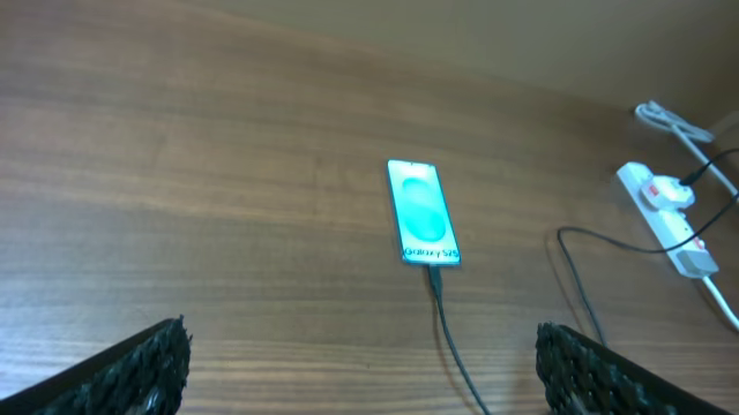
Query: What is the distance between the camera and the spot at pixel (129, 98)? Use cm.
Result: Somewhere near 41.8 centimeters.
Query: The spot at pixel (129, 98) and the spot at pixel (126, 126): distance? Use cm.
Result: Roughly 4.5 centimeters.
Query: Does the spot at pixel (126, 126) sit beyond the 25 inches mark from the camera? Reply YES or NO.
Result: NO.
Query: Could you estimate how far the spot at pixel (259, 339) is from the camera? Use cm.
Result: 30.7 centimeters or so.
